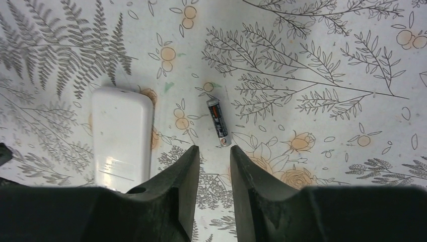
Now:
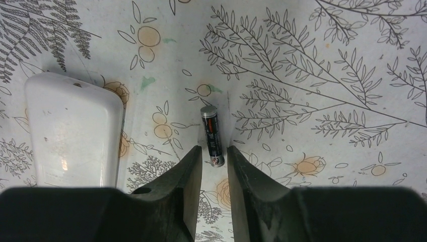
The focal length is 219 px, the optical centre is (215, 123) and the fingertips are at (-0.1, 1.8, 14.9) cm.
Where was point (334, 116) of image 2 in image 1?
[311, 95]
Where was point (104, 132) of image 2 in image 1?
[140, 125]
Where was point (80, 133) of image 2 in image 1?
[124, 127]
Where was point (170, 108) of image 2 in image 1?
[186, 103]
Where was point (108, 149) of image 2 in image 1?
[143, 140]
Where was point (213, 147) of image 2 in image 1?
[220, 129]
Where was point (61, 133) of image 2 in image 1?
[111, 128]
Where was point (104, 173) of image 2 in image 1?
[141, 161]
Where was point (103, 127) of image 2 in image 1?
[140, 121]
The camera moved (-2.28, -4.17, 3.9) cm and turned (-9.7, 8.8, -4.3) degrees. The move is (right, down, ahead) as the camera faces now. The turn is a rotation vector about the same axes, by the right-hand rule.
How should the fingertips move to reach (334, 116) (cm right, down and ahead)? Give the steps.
Match in image 1: (311, 95)
Lens distortion: small
With the camera's turn undone = (311, 95) rotated by (9.7, -8.8, 4.3) degrees = (279, 65)
Parallax in x = 279 − 334 = -55 px
Pixels from centre = 279 − 215 = 64 px
Depth = (focal length × move right − pixels from centre × move ahead) / parallax = (219 × (-2.28) − 64 × 3.9) / (-55) = (-499.32 − 249.6) / (-55) = -748.92 / (-55) = 13.6 cm
Right of the camera = (x − centre x) × depth / focal length = (334 − 215) × 13.6 / 219 = 7.4 cm
Down from the camera = (y − centre y) × depth / focal length = (116 − 123) × 13.6 / 219 = -0.4 cm
From the fingertips = (right, down, depth) − fingertips = (7.4, -0.4, 13.6) − (-0.1, 1.8, 14.9) = (7.5, -2.2, -1.3) cm
Would the fingertips close on that exact spot? no
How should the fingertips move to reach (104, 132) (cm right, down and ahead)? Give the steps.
Match in image 1: (140, 125)
Lens distortion: small
With the camera's turn undone = (140, 125) rotated by (9.7, -8.8, 4.3) degrees = (100, 79)
Parallax in y = 79 − 132 = -53 px
Pixels from centre = 79 − 123 = -44 px
Depth = (focal length × move down − pixels from centre × move ahead) / parallax = (219 × (-4.17) − (-44) × 3.9) / (-53) = (-913.23 − (-171.6)) / (-53) = -741.63 / (-53) = 14.0 cm
Right of the camera = (x − centre x) × depth / focal length = (104 − 215) × 14.0 / 219 = -7.1 cm
Down from the camera = (y − centre y) × depth / focal length = (132 − 123) × 14.0 / 219 = 0.6 cm
From the fingertips = (right, down, depth) − fingertips = (-7.1, 0.6, 14.0) − (-0.1, 1.8, 14.9) = (-7.0, -1.2, -0.9) cm
Would the fingertips close on that exact spot? no
